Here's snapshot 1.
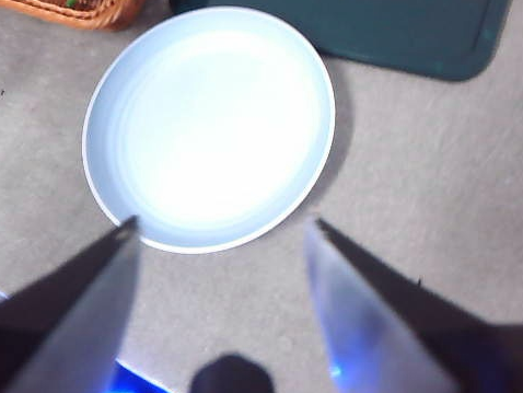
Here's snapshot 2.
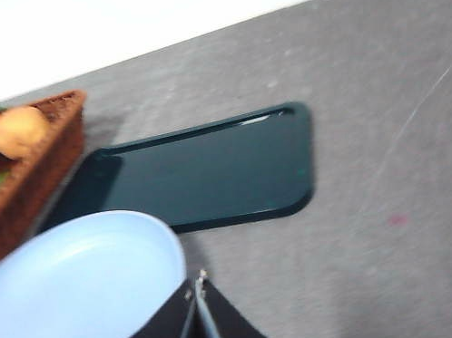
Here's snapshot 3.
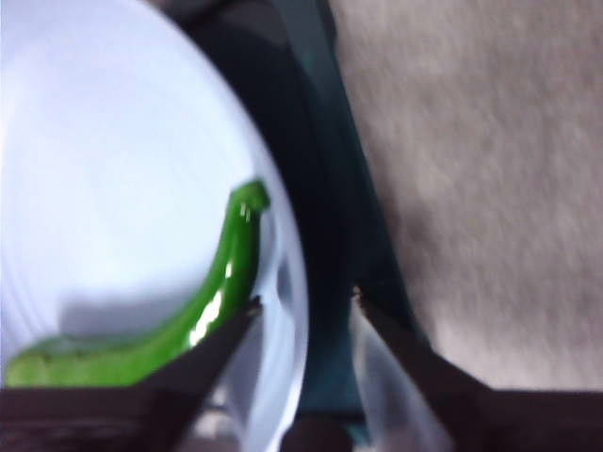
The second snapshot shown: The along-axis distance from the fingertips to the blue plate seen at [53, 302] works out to 6.8 inches.
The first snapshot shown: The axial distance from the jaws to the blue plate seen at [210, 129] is 10.4 inches.
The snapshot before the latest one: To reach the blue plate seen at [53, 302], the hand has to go left.
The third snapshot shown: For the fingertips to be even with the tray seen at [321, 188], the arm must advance 1.1 inches.
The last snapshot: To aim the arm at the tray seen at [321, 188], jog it 0.1 inches right and 1.3 inches up.
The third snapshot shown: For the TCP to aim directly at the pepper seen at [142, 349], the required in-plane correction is 2.3 inches left and 0.8 inches down.
